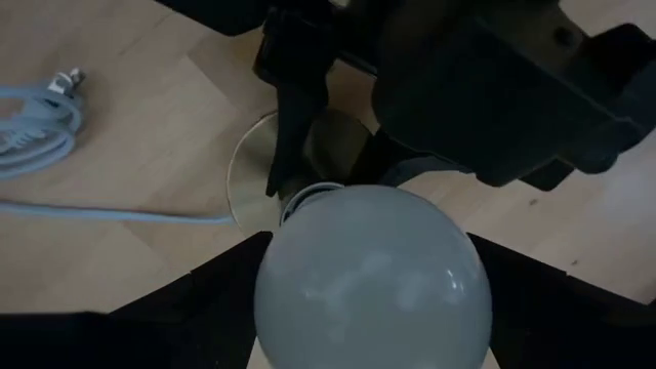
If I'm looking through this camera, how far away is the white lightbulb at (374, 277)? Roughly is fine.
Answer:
approx. 7cm
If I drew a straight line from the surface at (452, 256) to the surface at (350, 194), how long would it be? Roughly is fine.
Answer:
approx. 3cm
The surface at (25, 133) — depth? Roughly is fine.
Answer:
approx. 17cm
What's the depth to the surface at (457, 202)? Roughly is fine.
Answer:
approx. 23cm
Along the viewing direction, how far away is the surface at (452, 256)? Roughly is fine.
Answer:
approx. 8cm
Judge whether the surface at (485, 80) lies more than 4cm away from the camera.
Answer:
yes
